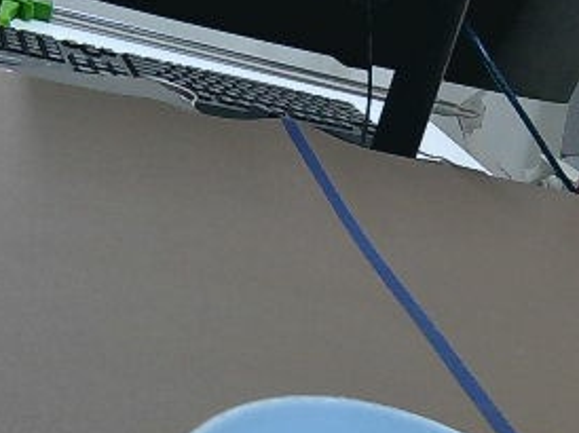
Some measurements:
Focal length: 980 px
Could you tell me how far apart point [320, 41] and point [235, 260] really are?
Answer:
Point [320, 41] and point [235, 260] sit about 0.393 m from each other.
Is it point [191, 129] or point [113, 362] that's farther from the camera?
Answer:
Between point [191, 129] and point [113, 362], the more distant from the lens is point [191, 129].
Guess how far point [320, 41] is from the lens.
Answer:
The depth of point [320, 41] is 0.789 m.
